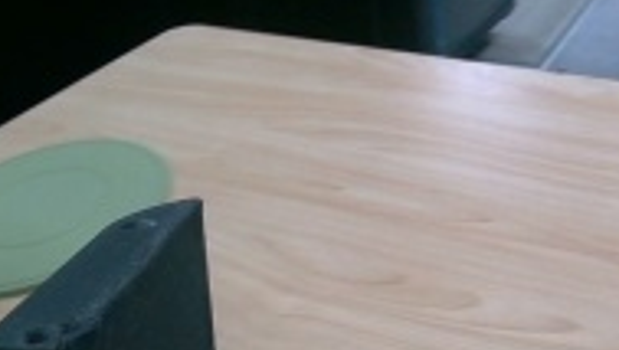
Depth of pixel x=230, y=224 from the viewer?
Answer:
0.433 m.
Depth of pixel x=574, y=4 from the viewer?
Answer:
2.161 m.
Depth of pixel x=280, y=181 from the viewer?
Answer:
0.461 m.
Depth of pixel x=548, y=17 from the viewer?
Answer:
2.116 m.
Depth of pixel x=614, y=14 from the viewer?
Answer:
2.056 m.
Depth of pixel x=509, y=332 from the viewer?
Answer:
0.322 m.
